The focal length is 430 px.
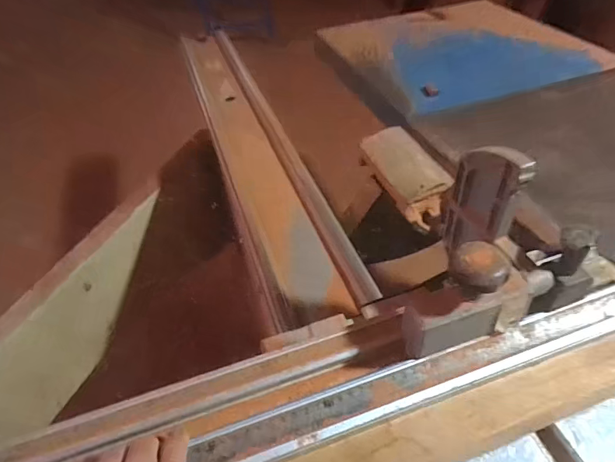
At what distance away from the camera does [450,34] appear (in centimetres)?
108.6

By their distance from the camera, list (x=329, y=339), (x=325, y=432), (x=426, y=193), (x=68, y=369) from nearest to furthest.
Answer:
1. (x=325, y=432)
2. (x=329, y=339)
3. (x=426, y=193)
4. (x=68, y=369)

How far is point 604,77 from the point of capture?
0.84 meters

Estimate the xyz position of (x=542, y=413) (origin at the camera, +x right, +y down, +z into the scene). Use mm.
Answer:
(204, 158, 373)

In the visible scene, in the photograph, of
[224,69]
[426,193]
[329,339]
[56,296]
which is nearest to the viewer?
[329,339]

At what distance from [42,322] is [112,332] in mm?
207

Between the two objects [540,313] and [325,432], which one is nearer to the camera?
[325,432]

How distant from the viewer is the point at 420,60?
99.7cm

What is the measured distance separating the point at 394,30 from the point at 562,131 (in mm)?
589

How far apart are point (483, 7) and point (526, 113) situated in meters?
0.56

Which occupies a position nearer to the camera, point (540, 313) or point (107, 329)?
point (540, 313)

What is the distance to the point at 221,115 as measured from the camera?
1.08 meters

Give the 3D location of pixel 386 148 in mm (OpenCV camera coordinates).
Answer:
(139, -146, 763)

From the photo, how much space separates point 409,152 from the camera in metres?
0.74

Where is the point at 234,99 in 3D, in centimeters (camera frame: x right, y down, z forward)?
(-19.0, -34.4, 114.1)

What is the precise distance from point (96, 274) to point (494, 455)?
0.91 m

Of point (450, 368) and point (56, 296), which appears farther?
point (56, 296)

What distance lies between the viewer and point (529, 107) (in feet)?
2.61

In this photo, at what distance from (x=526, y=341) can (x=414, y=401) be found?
12.1 cm

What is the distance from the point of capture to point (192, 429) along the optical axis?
0.35m

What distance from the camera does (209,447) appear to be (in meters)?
0.34

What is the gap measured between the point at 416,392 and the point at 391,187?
1.352 feet

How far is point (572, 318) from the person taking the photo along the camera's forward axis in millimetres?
407
